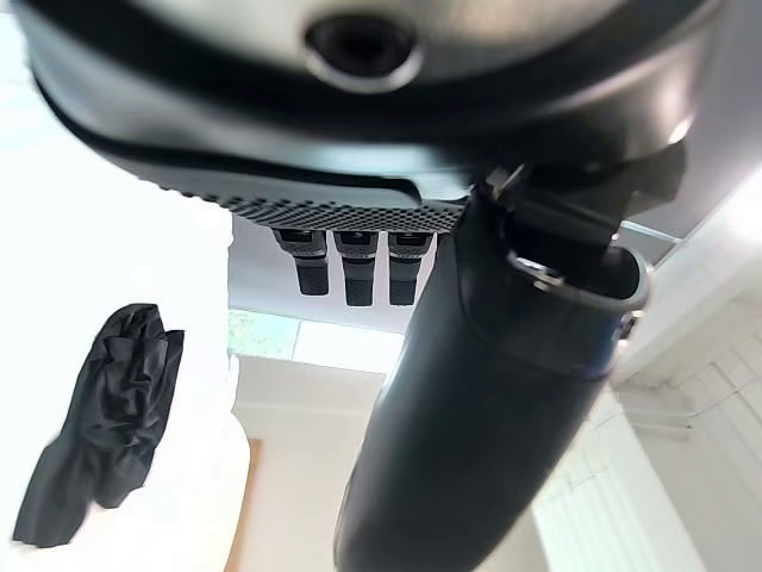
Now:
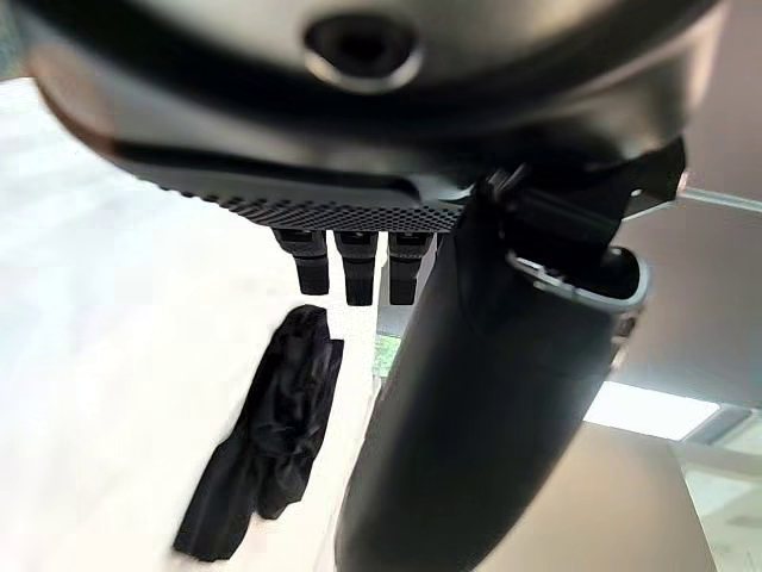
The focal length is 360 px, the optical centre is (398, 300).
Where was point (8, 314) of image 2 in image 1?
out of view
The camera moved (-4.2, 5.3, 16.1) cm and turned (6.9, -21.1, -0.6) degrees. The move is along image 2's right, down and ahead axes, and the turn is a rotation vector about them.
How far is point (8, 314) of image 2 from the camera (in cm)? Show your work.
Match in image 1: out of view, so can't triangulate
Depth ≈ 14.7 cm
